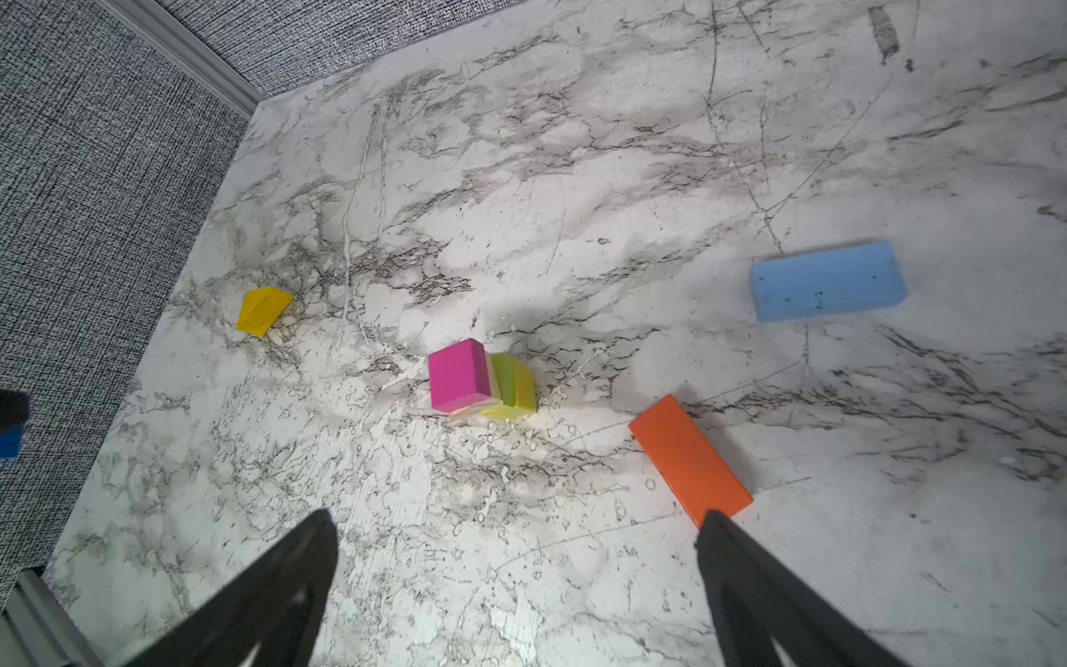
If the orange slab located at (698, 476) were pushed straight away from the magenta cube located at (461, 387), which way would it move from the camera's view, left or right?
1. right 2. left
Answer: 1
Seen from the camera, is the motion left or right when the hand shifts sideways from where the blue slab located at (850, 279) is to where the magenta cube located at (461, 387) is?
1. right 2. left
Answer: 2
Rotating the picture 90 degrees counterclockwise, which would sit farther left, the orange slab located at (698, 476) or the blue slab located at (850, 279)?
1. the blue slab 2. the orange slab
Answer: 1
